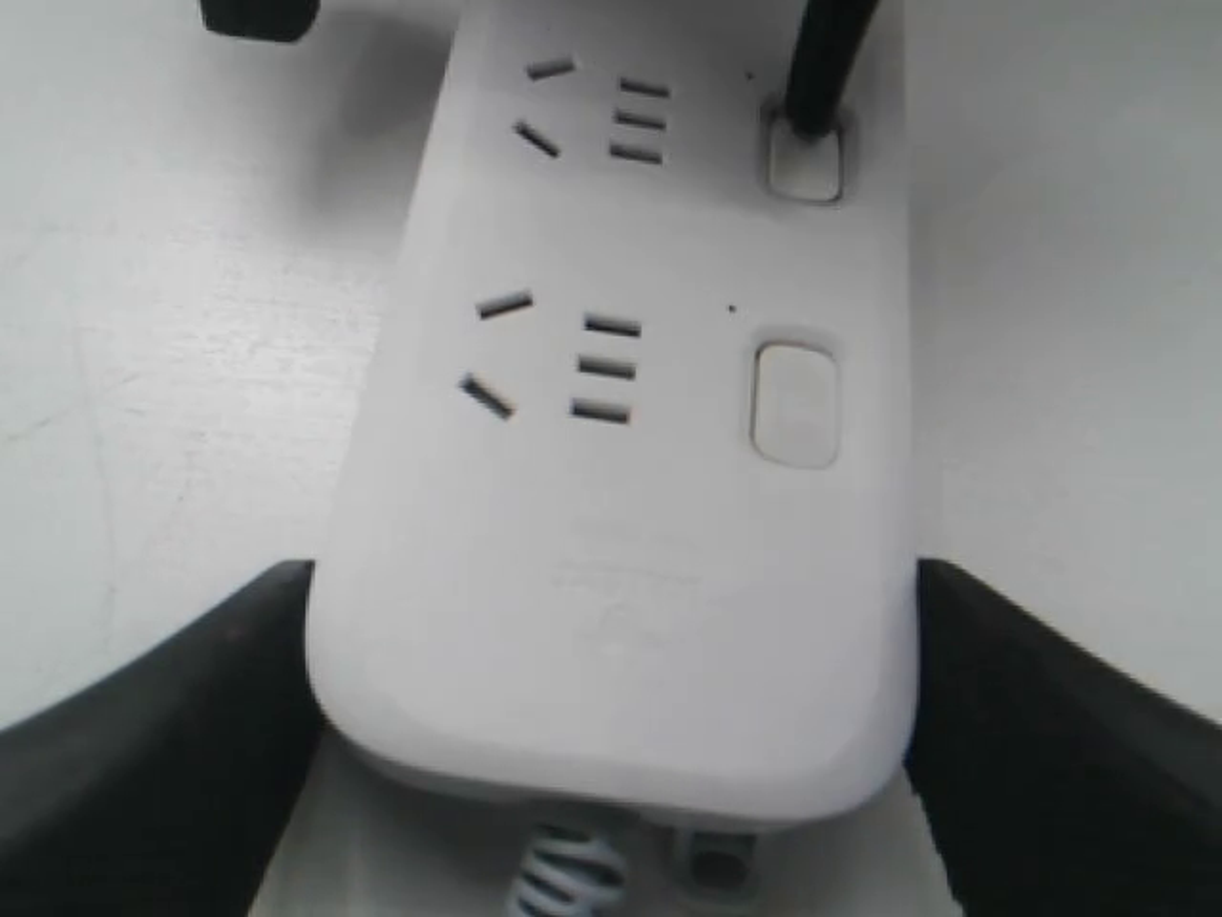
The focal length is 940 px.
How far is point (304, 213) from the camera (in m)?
0.160
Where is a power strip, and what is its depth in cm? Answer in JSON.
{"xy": [617, 572], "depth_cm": 10.8}
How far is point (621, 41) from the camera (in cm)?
14.4
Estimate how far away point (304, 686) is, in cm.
11.5
